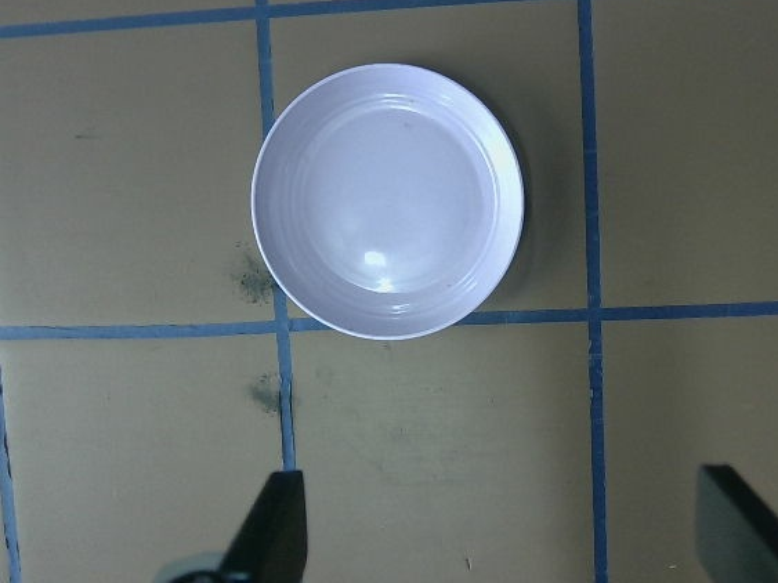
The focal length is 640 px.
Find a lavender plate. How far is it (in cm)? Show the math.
Pixel: (387, 199)
Opposite edges: (387, 64), (387, 340)
Apparent size = 340 − 64 = 276 px
Actual size ≈ 19.9 cm
Depth = focal length × actual size / apparent size = 640 × 19.9 / 276 = 46.1 cm
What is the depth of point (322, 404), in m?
0.500
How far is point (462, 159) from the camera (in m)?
0.475
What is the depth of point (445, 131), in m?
0.473
